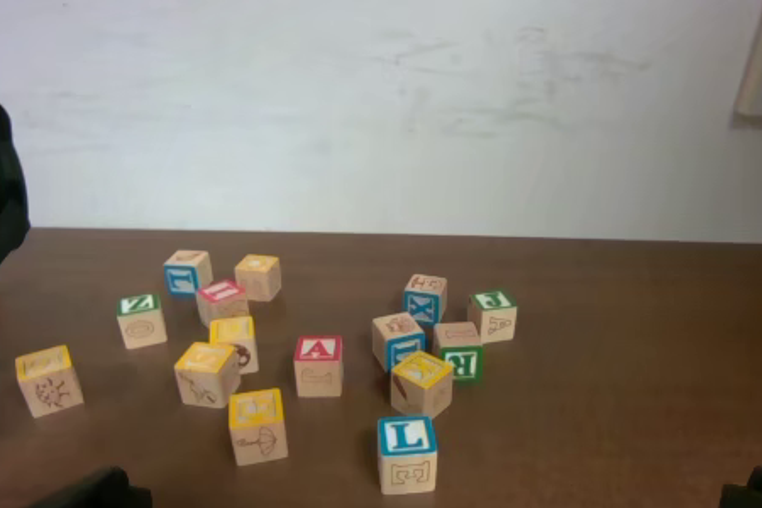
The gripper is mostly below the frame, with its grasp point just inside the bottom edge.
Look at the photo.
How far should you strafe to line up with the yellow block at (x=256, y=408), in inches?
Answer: Left: 3.4 in
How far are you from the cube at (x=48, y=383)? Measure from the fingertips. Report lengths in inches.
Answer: ~13.7 in
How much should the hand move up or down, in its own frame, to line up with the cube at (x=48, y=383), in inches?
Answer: Down: 5.0 in
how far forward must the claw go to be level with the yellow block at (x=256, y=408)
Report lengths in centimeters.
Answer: ~19.4 cm
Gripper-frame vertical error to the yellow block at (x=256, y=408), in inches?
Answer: Down: 4.8 in
